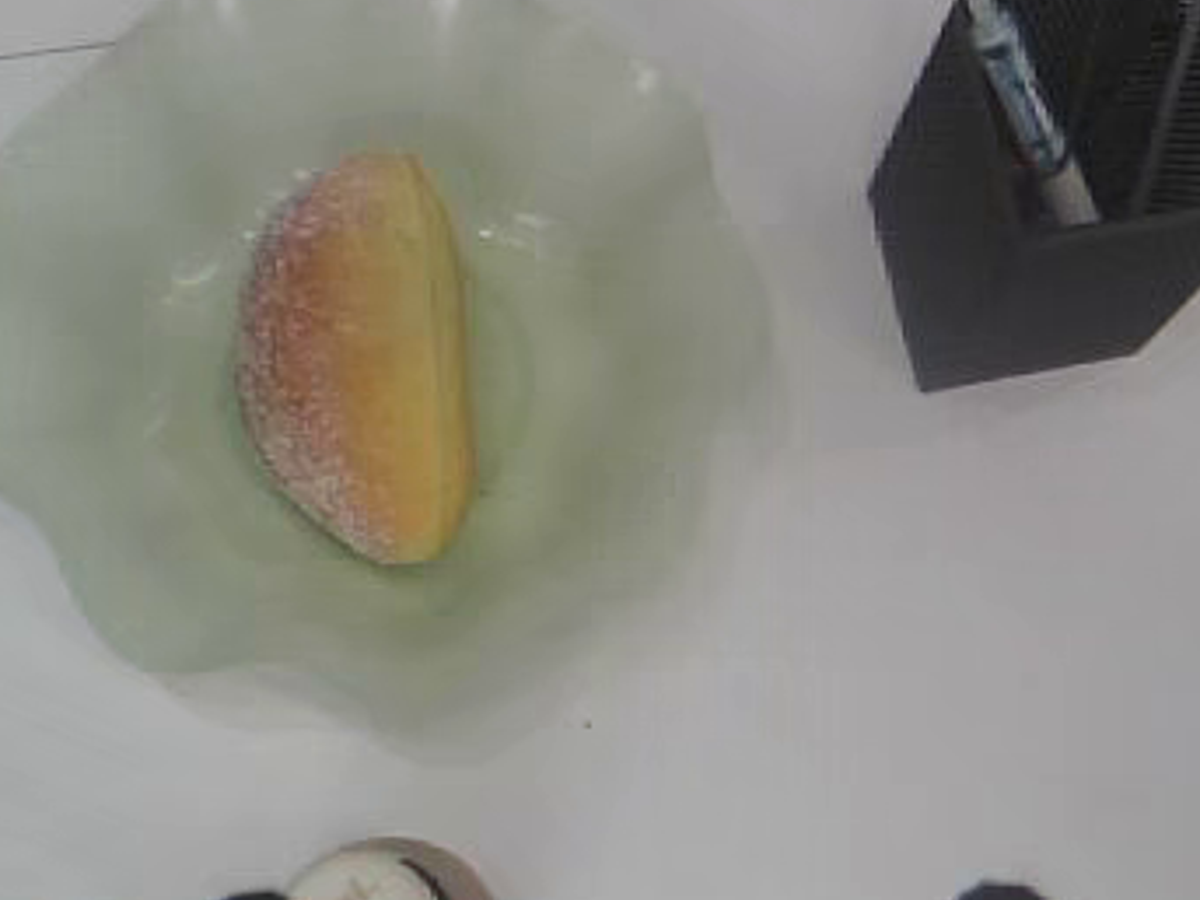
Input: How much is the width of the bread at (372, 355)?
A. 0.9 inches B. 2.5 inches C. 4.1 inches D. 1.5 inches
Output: B. 2.5 inches
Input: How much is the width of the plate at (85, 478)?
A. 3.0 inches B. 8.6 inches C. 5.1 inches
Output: B. 8.6 inches
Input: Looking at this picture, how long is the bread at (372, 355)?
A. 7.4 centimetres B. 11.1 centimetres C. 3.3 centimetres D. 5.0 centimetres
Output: B. 11.1 centimetres
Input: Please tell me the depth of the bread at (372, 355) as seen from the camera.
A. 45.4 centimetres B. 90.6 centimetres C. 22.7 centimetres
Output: A. 45.4 centimetres
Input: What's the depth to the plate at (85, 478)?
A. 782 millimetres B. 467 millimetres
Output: B. 467 millimetres
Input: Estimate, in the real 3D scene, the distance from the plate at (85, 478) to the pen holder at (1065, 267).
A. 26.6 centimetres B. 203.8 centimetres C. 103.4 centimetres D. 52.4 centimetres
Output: A. 26.6 centimetres
